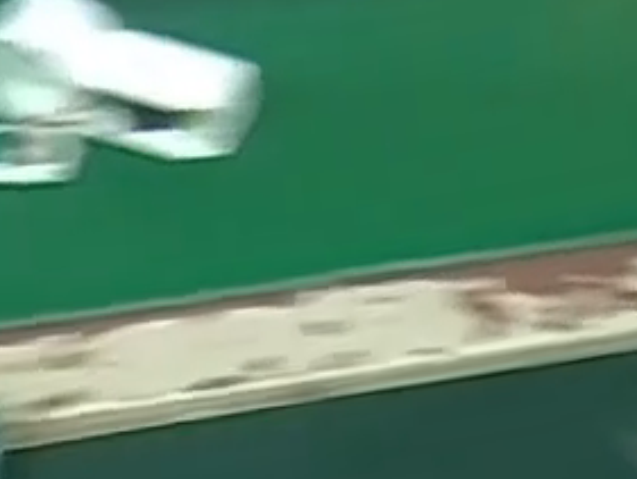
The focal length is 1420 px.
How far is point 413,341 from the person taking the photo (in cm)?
45.8

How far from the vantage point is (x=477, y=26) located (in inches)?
33.05

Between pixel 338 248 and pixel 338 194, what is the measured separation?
3.3cm

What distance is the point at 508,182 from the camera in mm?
849

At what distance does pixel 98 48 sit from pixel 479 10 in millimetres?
357

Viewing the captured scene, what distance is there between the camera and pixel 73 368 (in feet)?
1.497

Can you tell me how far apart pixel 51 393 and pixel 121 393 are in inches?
0.84

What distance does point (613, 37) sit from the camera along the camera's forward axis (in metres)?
0.815

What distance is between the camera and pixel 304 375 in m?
0.452

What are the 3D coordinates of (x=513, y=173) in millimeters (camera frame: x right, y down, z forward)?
(117, -40, 848)

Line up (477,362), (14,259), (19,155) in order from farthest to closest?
(14,259) → (19,155) → (477,362)

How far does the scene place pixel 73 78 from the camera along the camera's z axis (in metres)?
0.528

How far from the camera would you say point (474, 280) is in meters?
0.478

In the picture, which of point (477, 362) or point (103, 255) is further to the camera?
point (103, 255)

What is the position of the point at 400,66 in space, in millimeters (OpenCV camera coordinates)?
(49, -104, 855)

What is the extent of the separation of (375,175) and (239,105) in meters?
0.334

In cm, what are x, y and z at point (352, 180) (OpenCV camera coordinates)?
(2.1, -3.6, 86.2)

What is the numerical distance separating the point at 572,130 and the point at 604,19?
0.068 meters

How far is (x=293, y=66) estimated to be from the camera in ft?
2.831

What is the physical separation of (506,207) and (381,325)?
1.309 feet

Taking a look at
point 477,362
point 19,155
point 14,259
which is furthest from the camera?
point 14,259

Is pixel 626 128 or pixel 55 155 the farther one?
pixel 626 128

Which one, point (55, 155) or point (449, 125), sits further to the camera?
point (449, 125)
